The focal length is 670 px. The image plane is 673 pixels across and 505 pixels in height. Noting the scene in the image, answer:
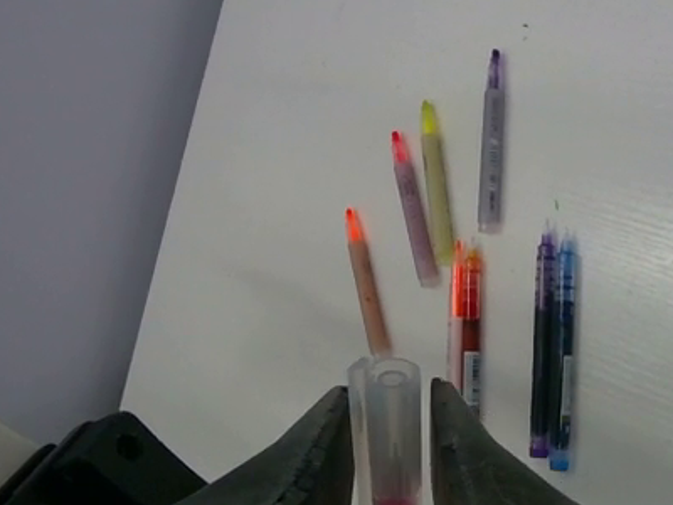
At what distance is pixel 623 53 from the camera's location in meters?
0.326

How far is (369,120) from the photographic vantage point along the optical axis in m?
0.452

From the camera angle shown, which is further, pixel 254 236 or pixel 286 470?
pixel 254 236

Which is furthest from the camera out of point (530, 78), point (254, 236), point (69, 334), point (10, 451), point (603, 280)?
point (69, 334)

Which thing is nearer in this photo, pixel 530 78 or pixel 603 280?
pixel 603 280

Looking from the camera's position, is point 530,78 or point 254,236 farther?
point 254,236

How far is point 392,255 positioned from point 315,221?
0.081 metres

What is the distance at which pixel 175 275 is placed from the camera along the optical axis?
602mm

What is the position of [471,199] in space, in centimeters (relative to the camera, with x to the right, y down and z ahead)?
(7.8, -3.0, 38.0)

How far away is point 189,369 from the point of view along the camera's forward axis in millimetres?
565

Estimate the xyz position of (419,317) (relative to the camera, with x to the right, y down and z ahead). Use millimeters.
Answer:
(50, 39, 394)

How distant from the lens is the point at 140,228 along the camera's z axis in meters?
0.656

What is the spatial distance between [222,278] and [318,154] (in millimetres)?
136

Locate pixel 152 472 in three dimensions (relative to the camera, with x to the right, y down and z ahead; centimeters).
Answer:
(-4.9, 5.9, 17.9)

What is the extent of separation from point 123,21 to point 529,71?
1.255 feet

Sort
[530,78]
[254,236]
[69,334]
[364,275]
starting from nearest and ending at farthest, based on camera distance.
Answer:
1. [530,78]
2. [364,275]
3. [254,236]
4. [69,334]

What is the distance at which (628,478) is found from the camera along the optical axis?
0.941 feet

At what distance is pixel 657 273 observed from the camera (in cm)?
29.5

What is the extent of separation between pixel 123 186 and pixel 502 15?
0.389 m

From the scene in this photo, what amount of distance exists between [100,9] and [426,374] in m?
0.418

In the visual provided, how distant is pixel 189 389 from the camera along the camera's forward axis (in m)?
0.561

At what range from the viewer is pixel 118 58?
607 millimetres

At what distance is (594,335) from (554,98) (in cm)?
12.9
